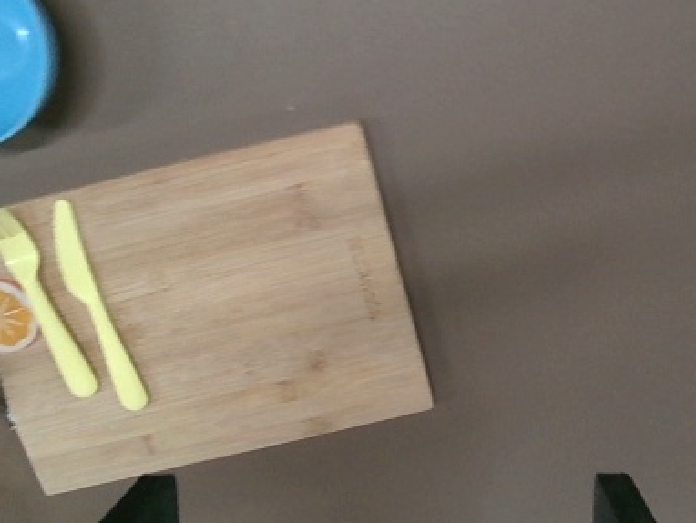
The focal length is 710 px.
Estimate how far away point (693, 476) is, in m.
0.609
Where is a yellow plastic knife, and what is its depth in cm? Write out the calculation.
Location: (68, 243)
Opposite edges: (53, 207), (134, 409)
Apparent size = sqrt((134 - 53)^2 + (409 - 207)^2) = 218 px
True size: about 16.9 cm
Distance from the camera = focal length * true size / apparent size = 710 * 16.9 / 218 = 55.0 cm
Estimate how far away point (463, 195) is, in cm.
54.1
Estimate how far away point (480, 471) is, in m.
0.599
